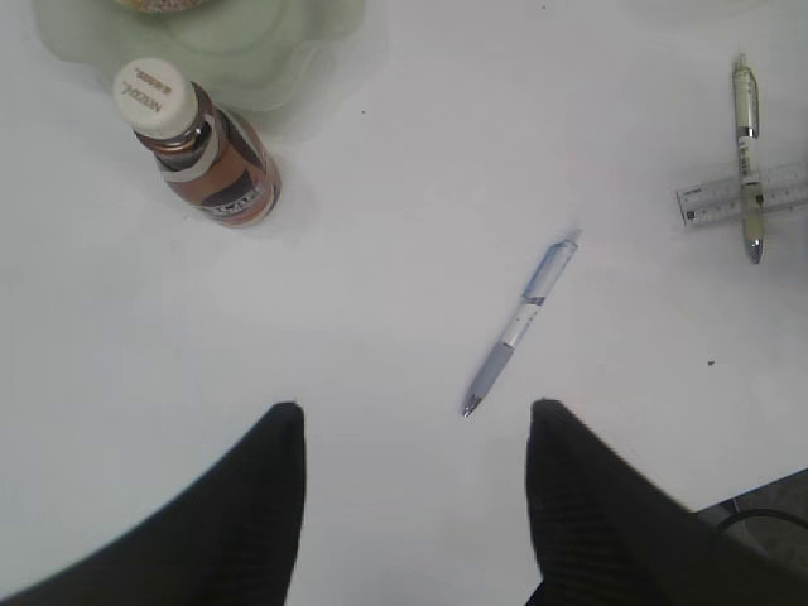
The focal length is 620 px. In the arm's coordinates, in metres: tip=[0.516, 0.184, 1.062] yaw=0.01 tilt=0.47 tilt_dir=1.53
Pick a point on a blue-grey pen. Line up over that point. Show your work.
Blue-grey pen: at (559, 253)
Going straight down, the gripper lands at: (397, 373)
Gap right in the image ≈ 0.110 m
Gap up in the image ≈ 0.082 m
Image right, in the arm's axes = (cos(yaw), sin(yaw)) = (cos(0.01), sin(0.01)) = (1.000, 0.010)
Image up, in the arm's axes = (-sin(yaw), cos(yaw)) = (-0.010, 1.000)
Move = gap right · image right + gap up · image up = 0.110 · (1.000, 0.010) + 0.082 · (-0.010, 1.000) = (0.109, 0.083) m
New position = tip + move = (0.516, 0.184) + (0.109, 0.083) = (0.625, 0.267) m
Length of the move = √(0.109² + 0.083²) = 0.137 m
Lined up already (within 0.02 m)? 0.137 ≥ 0.02, so no
